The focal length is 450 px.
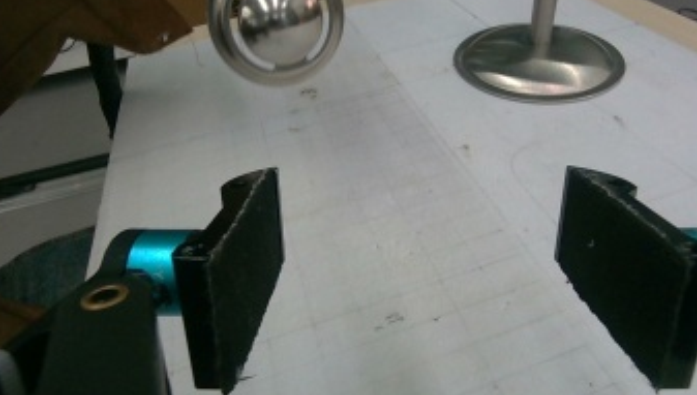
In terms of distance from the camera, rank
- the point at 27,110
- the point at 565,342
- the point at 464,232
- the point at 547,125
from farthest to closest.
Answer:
the point at 27,110 → the point at 547,125 → the point at 464,232 → the point at 565,342

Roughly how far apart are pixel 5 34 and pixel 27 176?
141.4 cm

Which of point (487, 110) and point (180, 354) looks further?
point (487, 110)

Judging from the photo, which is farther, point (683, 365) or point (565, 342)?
point (565, 342)

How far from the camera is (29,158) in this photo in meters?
1.646

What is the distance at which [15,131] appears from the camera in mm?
1801

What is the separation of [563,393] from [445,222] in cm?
11.3

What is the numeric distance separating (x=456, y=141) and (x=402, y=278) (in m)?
0.130

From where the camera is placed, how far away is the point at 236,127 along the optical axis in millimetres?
385

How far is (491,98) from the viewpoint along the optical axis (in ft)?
1.211

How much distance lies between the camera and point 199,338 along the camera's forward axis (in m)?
0.072

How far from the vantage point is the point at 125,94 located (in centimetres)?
45.3

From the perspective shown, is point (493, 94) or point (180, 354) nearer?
point (180, 354)

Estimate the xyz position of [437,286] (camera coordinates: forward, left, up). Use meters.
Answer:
(0.244, -0.049, -0.048)

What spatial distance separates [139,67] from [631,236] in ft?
1.719

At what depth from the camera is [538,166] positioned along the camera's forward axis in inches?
11.88

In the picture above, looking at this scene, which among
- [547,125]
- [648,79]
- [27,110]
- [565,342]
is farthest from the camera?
[27,110]

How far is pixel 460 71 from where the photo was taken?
403 mm

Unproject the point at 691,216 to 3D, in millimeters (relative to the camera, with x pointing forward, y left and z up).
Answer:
(254, -204, -11)

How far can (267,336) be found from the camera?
0.236 metres

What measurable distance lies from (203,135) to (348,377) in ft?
0.814

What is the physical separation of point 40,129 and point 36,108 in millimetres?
201

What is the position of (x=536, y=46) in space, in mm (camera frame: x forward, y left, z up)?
(397, -173, 139)
